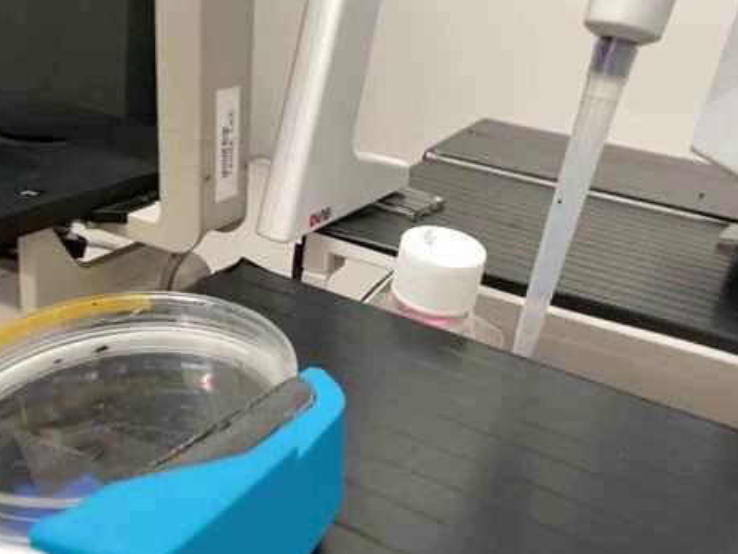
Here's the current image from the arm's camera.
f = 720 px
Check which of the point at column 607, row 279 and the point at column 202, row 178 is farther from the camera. The point at column 607, row 279
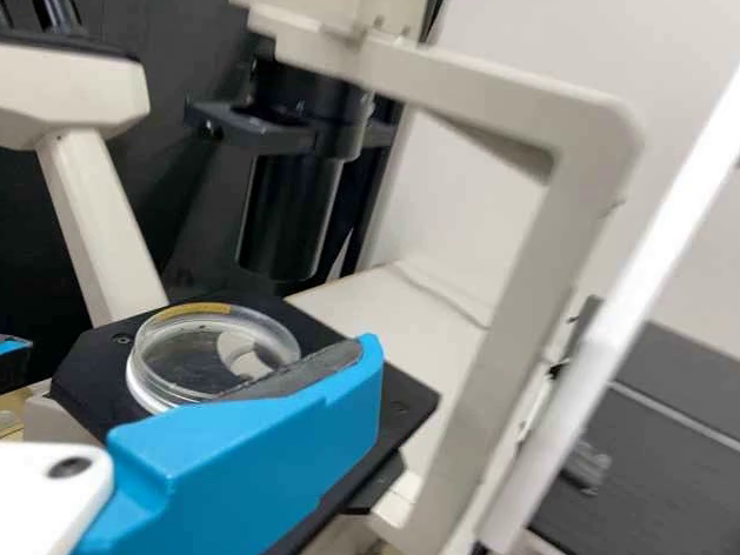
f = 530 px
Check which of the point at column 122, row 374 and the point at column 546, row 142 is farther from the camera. The point at column 122, row 374
